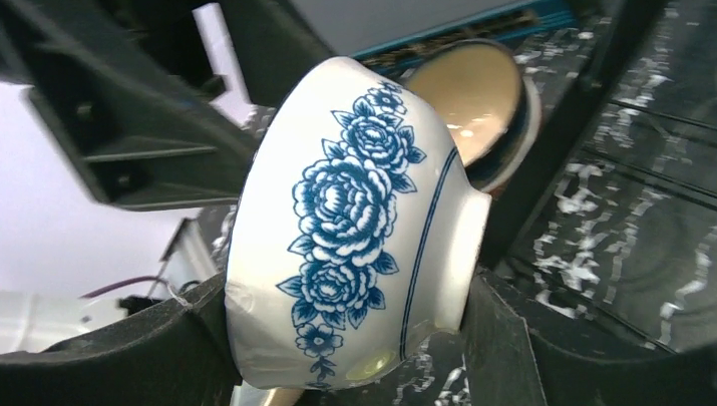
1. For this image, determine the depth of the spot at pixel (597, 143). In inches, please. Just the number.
12.5
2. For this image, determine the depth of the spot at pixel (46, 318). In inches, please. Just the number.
16.8
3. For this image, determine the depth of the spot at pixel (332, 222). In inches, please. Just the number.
4.2
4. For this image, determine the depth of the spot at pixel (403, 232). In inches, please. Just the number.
4.4
